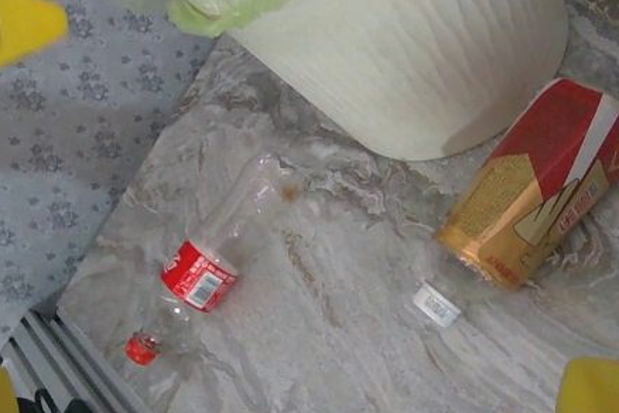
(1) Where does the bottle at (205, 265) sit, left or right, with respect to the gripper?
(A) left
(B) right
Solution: A
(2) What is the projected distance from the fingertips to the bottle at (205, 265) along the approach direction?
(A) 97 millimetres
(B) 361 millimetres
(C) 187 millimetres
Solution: B
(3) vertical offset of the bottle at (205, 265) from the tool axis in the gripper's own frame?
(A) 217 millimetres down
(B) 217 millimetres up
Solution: A
